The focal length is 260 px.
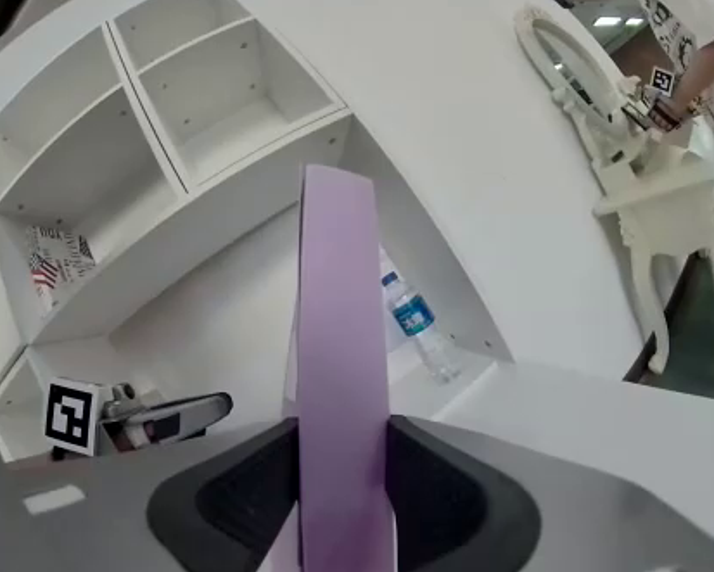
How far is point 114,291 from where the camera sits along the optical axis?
1.200 ft

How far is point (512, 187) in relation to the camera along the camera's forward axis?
0.698 m

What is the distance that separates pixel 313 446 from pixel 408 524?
4.6 cm

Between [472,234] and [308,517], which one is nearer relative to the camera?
[308,517]

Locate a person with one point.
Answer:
(680,11)

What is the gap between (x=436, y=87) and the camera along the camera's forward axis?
67.4cm

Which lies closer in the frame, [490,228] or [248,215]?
[248,215]

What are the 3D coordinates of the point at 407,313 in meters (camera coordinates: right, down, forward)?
(0.088, 0.048, 0.451)

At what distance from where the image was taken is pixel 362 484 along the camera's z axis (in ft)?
0.291

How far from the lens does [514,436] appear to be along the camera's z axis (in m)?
0.274

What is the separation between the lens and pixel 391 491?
0.087m

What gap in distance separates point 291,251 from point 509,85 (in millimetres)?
943

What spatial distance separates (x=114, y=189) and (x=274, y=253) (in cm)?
46.9

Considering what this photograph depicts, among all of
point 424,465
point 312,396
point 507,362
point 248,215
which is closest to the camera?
point 424,465

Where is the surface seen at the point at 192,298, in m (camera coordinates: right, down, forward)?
(-0.394, 0.028, 0.566)

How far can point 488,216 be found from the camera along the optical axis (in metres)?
0.679

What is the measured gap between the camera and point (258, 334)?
588 millimetres

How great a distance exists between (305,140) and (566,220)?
2.786 ft
